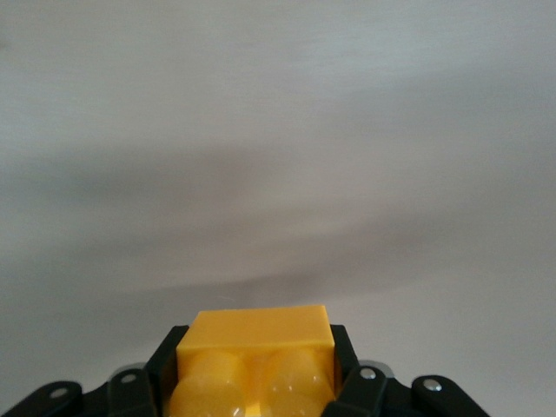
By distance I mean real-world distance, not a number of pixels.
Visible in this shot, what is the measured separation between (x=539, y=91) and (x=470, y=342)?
18.6 cm

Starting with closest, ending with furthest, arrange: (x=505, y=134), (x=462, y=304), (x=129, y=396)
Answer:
1. (x=129, y=396)
2. (x=505, y=134)
3. (x=462, y=304)

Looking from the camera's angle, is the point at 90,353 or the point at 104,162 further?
the point at 90,353

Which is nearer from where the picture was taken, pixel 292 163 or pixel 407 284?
pixel 292 163

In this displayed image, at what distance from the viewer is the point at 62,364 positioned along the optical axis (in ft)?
0.750

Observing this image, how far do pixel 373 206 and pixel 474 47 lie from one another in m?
0.111

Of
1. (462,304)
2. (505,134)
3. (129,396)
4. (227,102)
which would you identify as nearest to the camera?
(129,396)

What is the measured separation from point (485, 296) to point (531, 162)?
10.1cm

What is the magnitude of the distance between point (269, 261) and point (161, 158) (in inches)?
3.70

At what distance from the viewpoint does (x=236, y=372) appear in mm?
126

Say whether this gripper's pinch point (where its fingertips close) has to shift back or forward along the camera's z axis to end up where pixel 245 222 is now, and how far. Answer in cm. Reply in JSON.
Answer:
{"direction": "forward", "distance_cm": 5.0}

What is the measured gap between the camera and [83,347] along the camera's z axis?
227 mm

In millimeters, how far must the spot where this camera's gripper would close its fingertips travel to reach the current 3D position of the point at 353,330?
107

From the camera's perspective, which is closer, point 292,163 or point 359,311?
point 292,163

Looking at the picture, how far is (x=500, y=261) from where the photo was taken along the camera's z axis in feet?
0.799

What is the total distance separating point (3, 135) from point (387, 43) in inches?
8.69

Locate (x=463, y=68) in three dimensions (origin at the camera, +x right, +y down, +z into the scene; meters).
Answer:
(0.110, -0.087, 0.201)

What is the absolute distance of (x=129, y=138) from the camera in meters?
0.192

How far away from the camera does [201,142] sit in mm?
197

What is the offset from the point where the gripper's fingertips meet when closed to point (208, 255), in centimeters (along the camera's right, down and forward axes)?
(-3.7, -3.4, 5.4)

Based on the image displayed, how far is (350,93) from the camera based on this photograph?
19.8 centimetres

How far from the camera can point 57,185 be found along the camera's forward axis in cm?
19.5

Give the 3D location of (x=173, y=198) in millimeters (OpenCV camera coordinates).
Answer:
(-65, -8, 205)

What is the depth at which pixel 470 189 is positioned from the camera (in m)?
0.224

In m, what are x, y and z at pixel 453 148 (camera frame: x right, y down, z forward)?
(0.111, -0.041, 0.215)

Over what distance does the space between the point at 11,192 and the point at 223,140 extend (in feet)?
0.414

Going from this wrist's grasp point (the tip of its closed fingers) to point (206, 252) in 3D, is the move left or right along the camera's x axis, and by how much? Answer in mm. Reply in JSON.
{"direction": "left", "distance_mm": 38}
